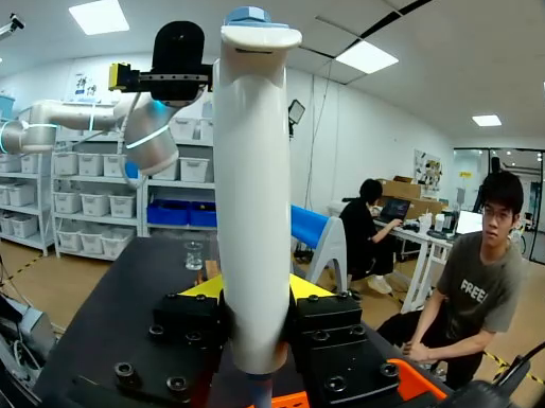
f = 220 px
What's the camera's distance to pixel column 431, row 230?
157.6 cm
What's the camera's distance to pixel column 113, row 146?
207.0 cm
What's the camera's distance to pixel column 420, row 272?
153.9 cm
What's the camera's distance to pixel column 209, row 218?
209.3 cm
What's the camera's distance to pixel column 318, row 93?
291.3 cm
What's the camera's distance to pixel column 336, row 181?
322.0 cm
